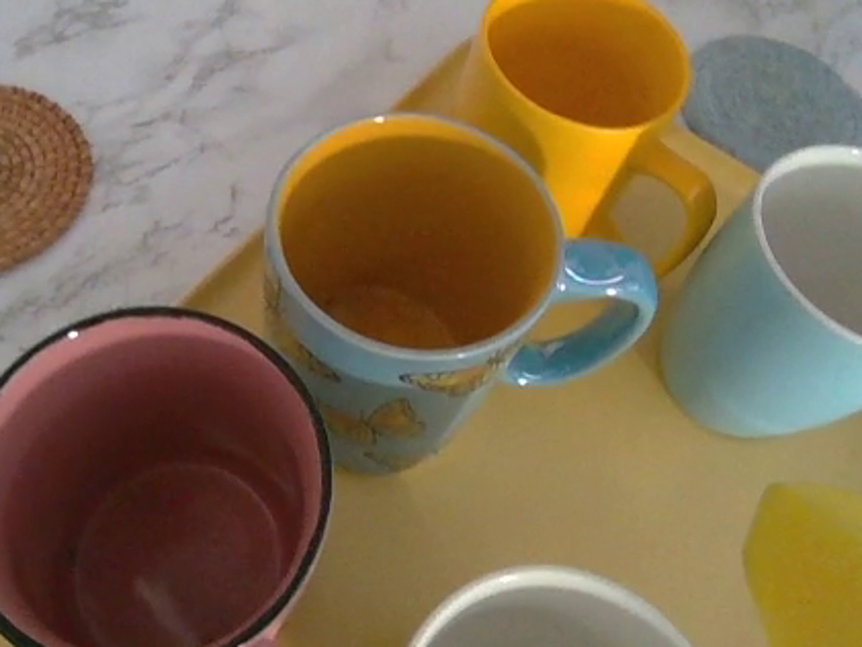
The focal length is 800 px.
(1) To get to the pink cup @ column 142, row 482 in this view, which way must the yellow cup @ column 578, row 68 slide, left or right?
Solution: left
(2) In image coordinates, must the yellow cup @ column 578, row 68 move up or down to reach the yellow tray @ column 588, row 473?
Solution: down
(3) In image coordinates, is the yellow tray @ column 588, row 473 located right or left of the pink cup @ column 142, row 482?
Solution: right
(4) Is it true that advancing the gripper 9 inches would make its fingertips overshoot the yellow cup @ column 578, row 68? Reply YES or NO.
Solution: NO
